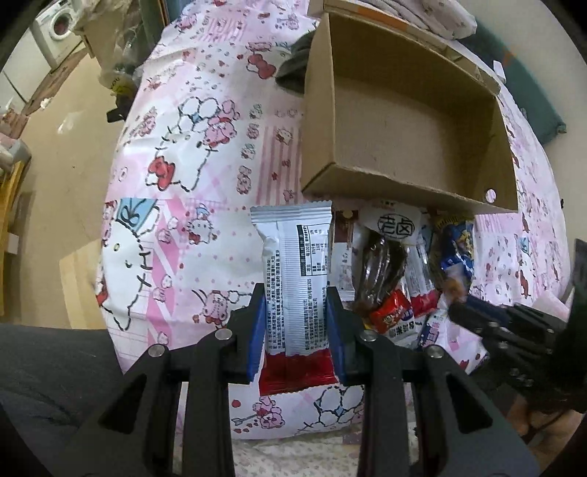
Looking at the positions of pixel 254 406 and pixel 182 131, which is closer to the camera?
pixel 254 406

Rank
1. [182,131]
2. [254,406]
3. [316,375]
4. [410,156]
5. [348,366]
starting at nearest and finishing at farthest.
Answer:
[348,366], [316,375], [254,406], [182,131], [410,156]

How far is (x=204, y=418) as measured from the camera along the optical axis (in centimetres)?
4.0

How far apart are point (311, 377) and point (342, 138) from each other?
23.9cm

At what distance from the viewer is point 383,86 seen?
256 millimetres

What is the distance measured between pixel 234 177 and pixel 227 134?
0.191 ft

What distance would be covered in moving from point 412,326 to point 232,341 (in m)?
0.203

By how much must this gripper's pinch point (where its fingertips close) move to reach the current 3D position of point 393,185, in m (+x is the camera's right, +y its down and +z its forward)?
(0.078, -0.074, 0.032)

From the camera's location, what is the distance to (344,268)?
21.6 centimetres

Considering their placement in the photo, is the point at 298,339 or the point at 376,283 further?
the point at 376,283

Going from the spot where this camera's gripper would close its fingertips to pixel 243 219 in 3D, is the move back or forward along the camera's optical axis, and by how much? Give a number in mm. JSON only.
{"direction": "forward", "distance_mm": 82}

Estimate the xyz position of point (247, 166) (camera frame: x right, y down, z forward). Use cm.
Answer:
(-4.9, -7.2, 22.4)

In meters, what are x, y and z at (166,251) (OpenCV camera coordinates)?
(-0.122, 0.015, 0.189)

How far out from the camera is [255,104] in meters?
0.250

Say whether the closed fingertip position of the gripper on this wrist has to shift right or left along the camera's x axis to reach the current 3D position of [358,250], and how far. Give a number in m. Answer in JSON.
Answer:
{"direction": "right", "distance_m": 0.066}

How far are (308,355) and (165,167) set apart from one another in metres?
0.226

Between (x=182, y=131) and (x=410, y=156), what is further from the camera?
(x=410, y=156)

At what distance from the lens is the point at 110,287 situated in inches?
6.43

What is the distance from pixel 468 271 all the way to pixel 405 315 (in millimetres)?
98

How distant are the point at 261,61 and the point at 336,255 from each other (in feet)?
0.993

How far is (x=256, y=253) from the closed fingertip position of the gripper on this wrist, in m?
0.087

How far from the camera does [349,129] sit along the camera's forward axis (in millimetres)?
246

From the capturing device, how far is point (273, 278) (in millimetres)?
108

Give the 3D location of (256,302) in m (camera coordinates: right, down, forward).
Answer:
(-0.017, 0.031, 0.099)

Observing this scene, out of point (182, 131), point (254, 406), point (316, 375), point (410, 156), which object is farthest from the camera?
point (410, 156)

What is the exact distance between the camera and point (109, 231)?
7.24 inches

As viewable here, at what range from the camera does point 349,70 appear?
0.235 m
